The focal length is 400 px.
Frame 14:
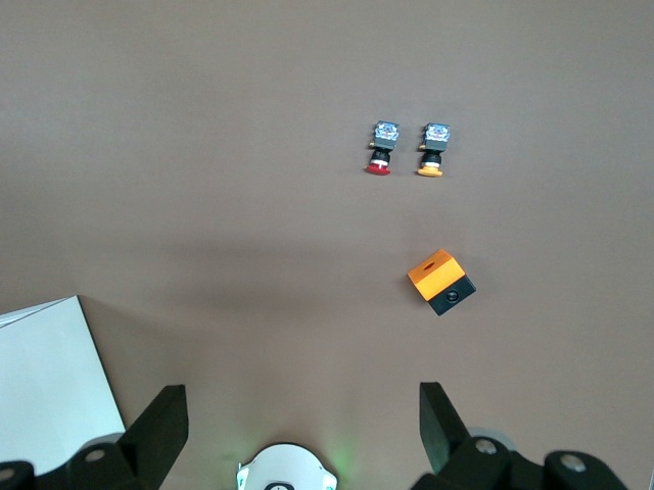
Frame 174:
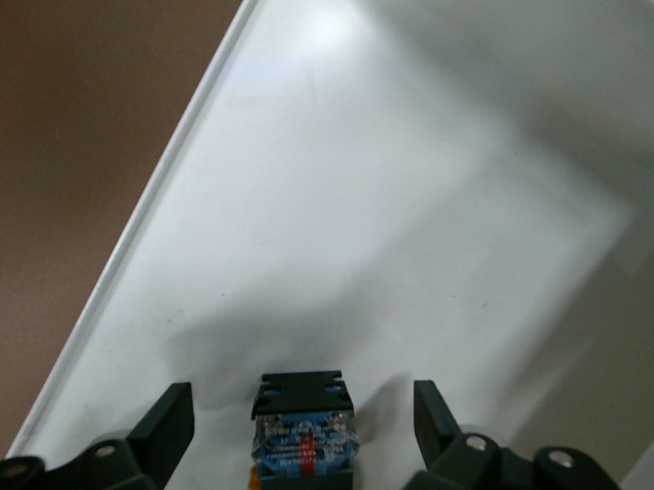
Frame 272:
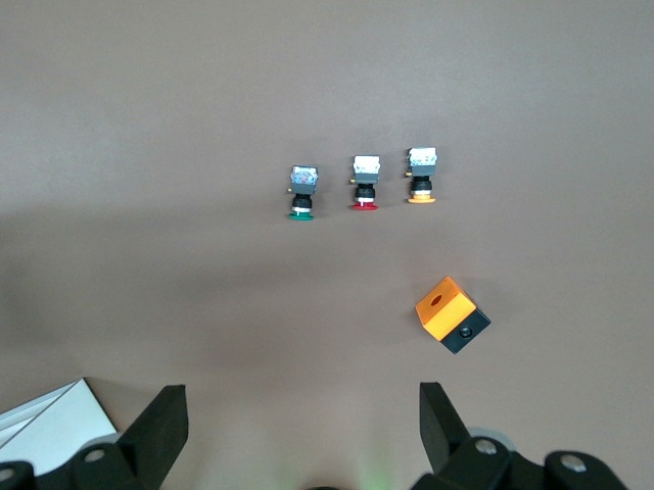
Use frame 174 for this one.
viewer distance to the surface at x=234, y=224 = 16 cm
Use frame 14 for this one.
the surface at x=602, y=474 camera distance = 9 cm
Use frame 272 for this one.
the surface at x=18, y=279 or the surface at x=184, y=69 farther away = The surface at x=18, y=279
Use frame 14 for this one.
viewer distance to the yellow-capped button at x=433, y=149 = 61 cm
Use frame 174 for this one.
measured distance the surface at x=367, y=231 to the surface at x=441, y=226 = 3 cm
